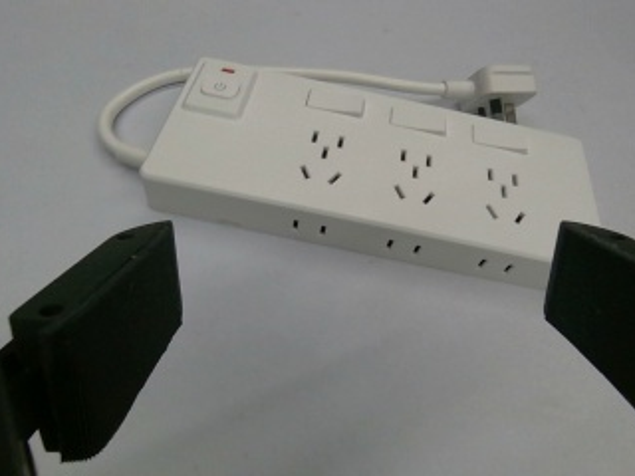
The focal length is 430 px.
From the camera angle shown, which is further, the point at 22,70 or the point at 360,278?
the point at 22,70

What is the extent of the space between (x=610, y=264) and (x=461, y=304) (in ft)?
0.395

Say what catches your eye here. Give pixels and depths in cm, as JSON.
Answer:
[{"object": "strip", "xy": [366, 169], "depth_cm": 20.2}, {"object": "power button", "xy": [221, 88], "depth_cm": 21.7}, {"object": "plug", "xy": [503, 84], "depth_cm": 23.6}]

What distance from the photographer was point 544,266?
18.9cm

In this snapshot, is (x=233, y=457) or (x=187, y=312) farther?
(x=187, y=312)

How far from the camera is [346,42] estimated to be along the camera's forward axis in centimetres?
29.3

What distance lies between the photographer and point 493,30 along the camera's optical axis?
1.047ft

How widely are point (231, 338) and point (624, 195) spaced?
23.3 cm

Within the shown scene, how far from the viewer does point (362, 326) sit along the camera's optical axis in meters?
0.187

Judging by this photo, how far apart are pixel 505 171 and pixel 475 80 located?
0.221ft

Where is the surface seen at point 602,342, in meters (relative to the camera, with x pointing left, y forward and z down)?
(-0.056, 0.082, 0.021)

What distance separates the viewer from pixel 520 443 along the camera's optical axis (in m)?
0.167

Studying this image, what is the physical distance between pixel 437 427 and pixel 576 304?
0.100 meters

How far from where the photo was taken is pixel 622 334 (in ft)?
0.254

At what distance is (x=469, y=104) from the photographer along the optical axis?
25.2cm

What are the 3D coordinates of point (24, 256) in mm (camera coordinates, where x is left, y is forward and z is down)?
(125, 189, 8)

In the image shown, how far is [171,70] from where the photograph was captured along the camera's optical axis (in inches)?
9.87

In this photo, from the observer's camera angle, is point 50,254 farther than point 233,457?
Yes
